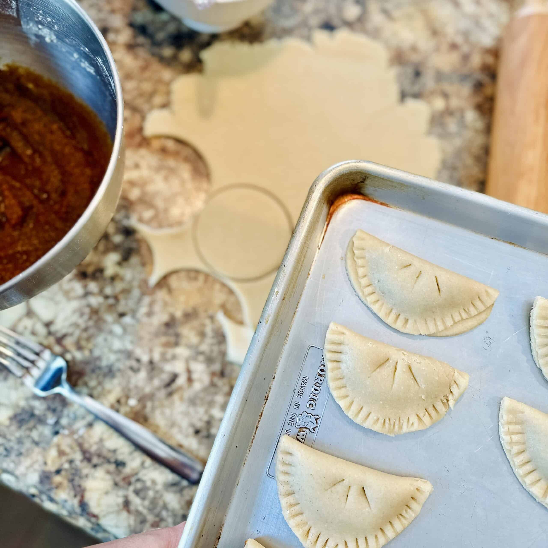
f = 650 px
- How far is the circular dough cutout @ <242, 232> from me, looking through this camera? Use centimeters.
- It's 64.5 centimeters away.
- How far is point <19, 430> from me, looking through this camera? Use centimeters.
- It's 57.3 centimeters away.
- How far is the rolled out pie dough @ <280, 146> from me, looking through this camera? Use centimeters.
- It's 66.8 centimeters away.
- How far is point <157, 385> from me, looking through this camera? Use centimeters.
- It's 59.4 centimeters away.
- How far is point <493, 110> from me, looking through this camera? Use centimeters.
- It's 67.9 centimeters away.
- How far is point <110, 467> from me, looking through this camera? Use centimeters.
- It's 57.2 centimeters away.
